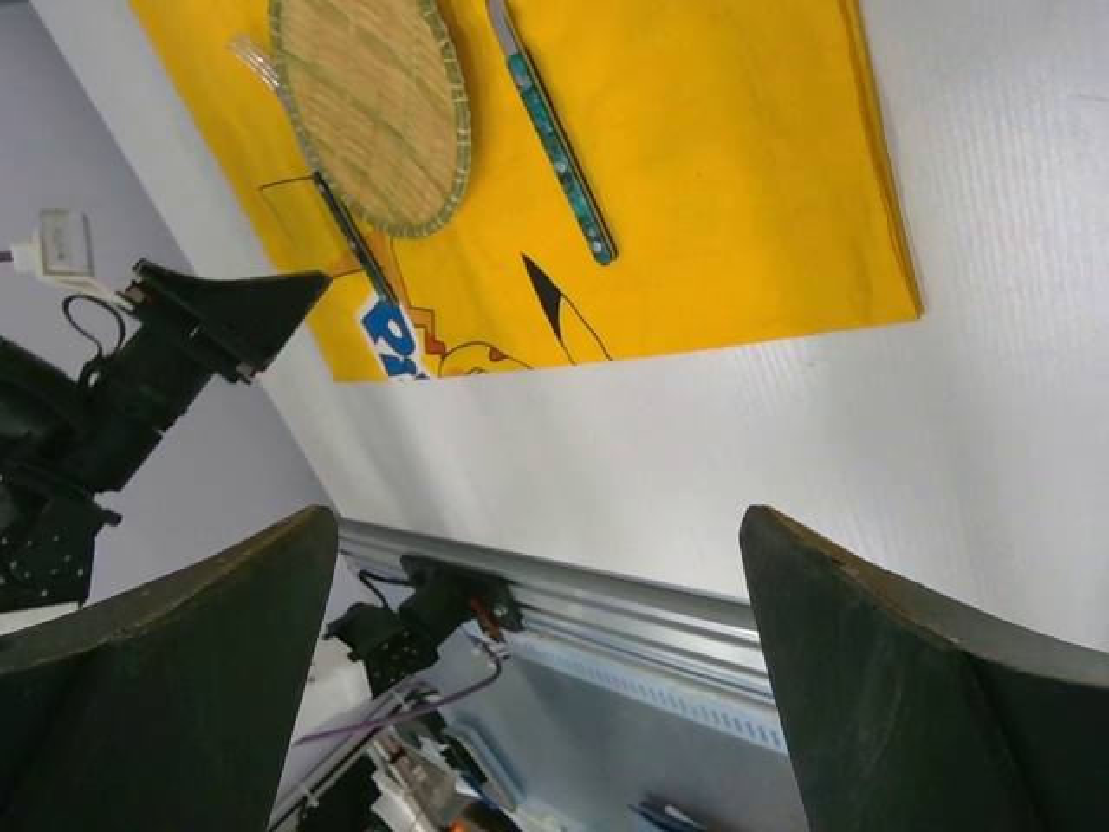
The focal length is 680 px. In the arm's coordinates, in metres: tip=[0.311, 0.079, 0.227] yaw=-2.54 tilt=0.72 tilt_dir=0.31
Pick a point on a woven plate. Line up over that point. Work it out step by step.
Woven plate: at (371, 77)
Going straight down, the gripper lands at: (871, 224)
Gap right in the image: about -0.309 m
Gap up in the image: about 0.009 m
Image right, in the arm's axes = (cos(yaw), sin(yaw)) = (cos(-2.54), sin(-2.54)) = (-0.824, -0.566)
Image up, in the arm's axes = (-sin(yaw), cos(yaw)) = (0.566, -0.824)
Move = gap right * image right + gap up * image up = -0.309 * (-0.824, -0.566) + 0.009 * (0.566, -0.824) = (0.260, 0.167) m
New position = tip + move = (0.311, 0.079) + (0.260, 0.167) = (0.571, 0.246) m
Length of the move = sqrt(0.260^2 + 0.167^2) = 0.309 m
Lined up already (within 0.02 m)? 0.309 >= 0.02, so no
